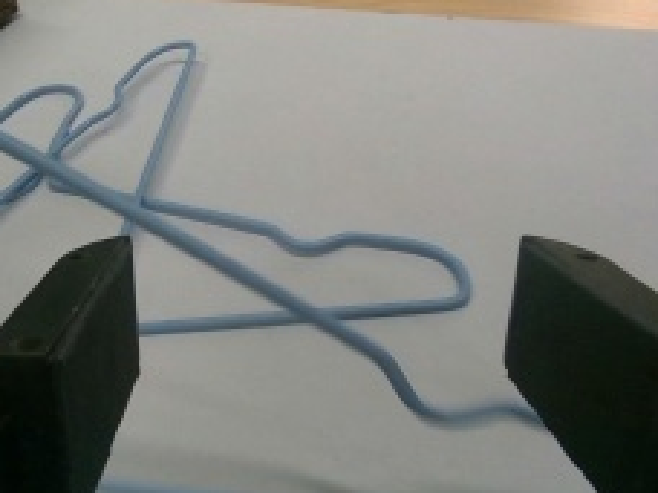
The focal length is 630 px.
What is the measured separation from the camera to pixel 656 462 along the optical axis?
76 mm

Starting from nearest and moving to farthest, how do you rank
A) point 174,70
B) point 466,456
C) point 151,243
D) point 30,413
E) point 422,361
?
1. point 30,413
2. point 466,456
3. point 422,361
4. point 151,243
5. point 174,70

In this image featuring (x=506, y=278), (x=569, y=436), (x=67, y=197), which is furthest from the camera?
(x=67, y=197)

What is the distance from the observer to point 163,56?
0.397 metres

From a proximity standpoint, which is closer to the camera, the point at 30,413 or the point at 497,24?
the point at 30,413

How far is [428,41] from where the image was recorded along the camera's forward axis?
377mm

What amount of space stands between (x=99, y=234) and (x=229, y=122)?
0.319ft

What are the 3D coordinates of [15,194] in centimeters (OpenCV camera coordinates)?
(-16.3, -2.7, 31.1)

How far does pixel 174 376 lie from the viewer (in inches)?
9.09

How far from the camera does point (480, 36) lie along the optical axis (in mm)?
376

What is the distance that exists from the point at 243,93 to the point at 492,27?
15.2 centimetres

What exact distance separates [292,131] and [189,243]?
9.4 cm

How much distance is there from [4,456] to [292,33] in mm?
369

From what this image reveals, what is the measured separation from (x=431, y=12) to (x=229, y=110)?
175 mm

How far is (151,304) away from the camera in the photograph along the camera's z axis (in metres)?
0.256

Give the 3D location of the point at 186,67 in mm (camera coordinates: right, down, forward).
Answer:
(-86, -107, 370)

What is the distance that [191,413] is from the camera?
220 millimetres

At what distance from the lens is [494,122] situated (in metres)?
0.319

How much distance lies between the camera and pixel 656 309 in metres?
0.082

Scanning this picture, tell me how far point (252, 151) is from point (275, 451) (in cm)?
16.4

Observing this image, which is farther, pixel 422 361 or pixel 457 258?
pixel 457 258

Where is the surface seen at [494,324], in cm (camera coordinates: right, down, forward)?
(6.0, 2.9, 23.7)
